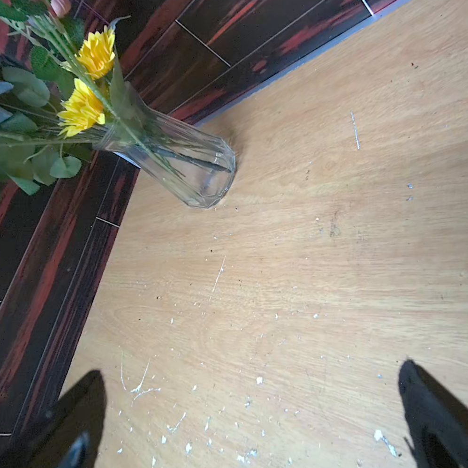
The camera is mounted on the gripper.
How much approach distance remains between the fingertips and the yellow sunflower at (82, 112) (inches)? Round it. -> The approach depth from the fingertips to the yellow sunflower at (82, 112) is about 12 in.
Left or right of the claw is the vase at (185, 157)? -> To bring the tool in line with the vase at (185, 157), nudge it left.
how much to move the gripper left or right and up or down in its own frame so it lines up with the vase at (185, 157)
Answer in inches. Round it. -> The alignment correction needed for the vase at (185, 157) in the tool frame is 3 in left and 2 in down.
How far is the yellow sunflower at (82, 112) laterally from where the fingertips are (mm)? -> The off-center distance of the yellow sunflower at (82, 112) from the gripper centerline is 193 mm left.
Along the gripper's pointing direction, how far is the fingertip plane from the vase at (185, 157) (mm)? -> The along-axis distance from the fingertips to the vase at (185, 157) works out to 351 mm.
